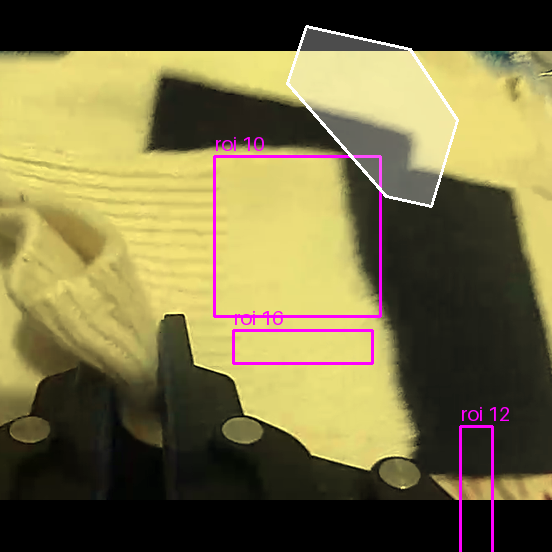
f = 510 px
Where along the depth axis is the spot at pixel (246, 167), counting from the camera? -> Around 5.8 inches.
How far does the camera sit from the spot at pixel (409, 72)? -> Maybe 9.2 inches.
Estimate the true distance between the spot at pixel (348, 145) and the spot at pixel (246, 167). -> Around 1.8 inches, point to point.
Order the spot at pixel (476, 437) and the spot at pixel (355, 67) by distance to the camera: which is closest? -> The spot at pixel (476, 437) is in front.
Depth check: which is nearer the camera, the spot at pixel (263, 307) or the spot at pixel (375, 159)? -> The spot at pixel (263, 307).
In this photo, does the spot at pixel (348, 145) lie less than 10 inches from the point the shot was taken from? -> Yes
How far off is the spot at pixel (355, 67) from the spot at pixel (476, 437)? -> Best guess: 6.3 inches.
